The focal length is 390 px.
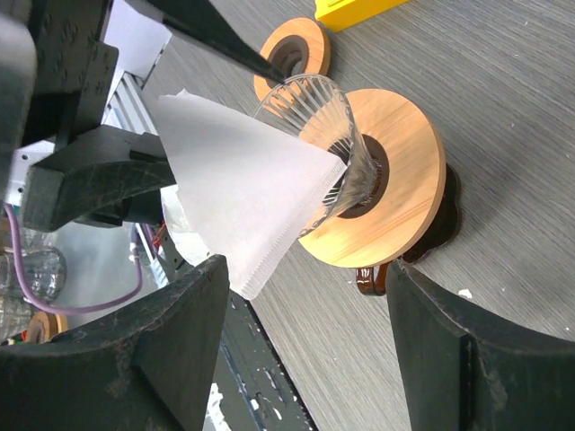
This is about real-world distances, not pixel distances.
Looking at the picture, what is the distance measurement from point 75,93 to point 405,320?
0.514ft

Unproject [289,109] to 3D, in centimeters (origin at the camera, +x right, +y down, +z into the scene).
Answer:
(0.2, -6.8, 25.1)

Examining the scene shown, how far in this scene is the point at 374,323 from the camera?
1.097ft

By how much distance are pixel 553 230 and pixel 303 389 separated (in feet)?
0.86

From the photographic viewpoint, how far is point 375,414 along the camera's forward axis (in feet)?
1.06

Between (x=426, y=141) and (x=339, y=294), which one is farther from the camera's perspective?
(x=339, y=294)

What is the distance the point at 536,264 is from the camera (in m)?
0.26

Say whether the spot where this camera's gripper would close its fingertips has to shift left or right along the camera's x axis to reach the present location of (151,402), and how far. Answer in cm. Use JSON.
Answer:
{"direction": "left", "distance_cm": 3.5}

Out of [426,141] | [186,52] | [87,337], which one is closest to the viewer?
[87,337]

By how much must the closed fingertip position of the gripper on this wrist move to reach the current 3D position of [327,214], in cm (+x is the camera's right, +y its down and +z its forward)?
(1.3, -2.1, 5.0)

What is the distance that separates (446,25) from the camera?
12.75 inches

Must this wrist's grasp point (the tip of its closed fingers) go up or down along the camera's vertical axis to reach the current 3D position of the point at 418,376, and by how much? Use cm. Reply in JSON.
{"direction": "down", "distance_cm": 2.4}

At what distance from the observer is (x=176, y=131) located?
7.51 inches

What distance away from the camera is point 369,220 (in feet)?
0.80

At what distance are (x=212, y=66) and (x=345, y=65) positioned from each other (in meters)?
0.23

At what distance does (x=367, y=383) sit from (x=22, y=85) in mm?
319

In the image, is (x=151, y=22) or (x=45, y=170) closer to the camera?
(x=45, y=170)

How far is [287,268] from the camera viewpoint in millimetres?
411

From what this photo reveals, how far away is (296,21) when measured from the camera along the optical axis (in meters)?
0.41

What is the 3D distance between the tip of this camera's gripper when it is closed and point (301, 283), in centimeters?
25.2

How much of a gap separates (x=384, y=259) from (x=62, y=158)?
0.17 meters

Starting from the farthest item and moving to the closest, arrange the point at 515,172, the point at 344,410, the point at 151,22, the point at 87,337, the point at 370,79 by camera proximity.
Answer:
the point at 151,22, the point at 370,79, the point at 344,410, the point at 515,172, the point at 87,337

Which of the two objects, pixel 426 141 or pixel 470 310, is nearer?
pixel 470 310

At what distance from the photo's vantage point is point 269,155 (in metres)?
0.20

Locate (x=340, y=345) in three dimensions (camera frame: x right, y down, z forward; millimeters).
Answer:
(49, 120, 355)

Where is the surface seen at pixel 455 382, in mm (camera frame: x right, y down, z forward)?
(34, 34, 76)

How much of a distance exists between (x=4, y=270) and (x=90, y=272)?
0.17 m
